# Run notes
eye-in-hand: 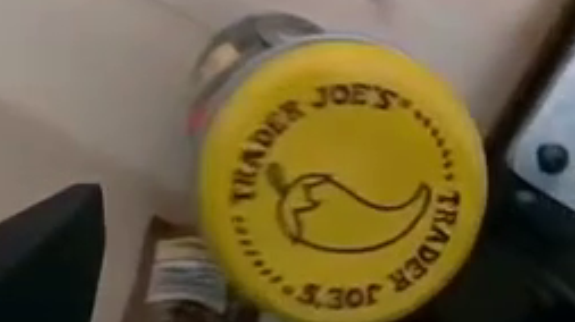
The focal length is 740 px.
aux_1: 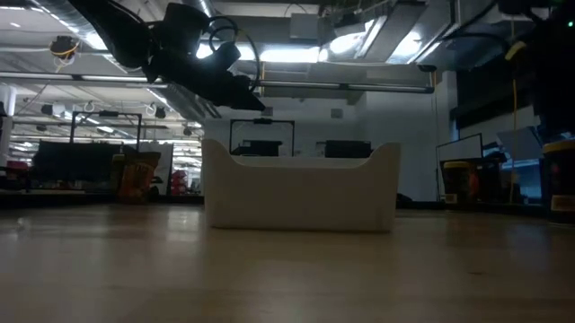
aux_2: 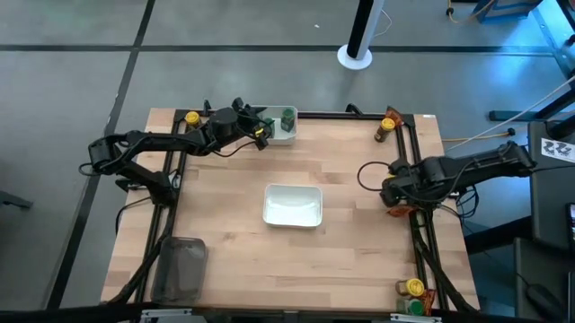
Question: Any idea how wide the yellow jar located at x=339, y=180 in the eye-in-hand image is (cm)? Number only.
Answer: 5.0

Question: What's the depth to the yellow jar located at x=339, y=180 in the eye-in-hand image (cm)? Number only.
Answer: 12.4

